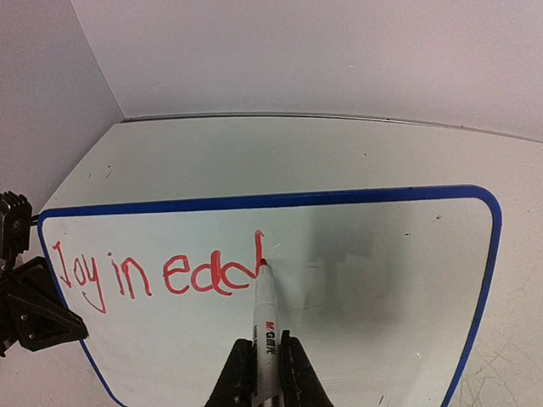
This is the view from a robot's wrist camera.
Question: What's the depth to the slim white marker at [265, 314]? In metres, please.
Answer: 0.099 m.

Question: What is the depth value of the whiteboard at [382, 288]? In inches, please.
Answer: 5.4 in.

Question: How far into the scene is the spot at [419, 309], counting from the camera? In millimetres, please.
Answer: 136 mm.

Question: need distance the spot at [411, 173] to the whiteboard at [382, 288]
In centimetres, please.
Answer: 30.9 cm.

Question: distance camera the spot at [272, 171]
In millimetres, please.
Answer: 451 mm.

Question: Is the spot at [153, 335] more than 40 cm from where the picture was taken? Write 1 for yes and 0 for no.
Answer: 0

